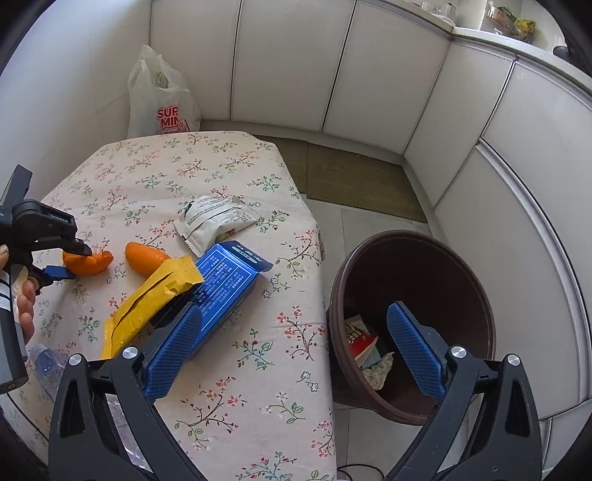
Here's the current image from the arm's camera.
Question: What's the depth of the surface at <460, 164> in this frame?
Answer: 551 millimeters or so.

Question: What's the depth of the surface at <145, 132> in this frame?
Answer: 645 millimeters or so.

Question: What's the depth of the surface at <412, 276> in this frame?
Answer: 345 millimeters or so.

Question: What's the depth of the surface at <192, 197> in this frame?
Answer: 314 millimeters or so.

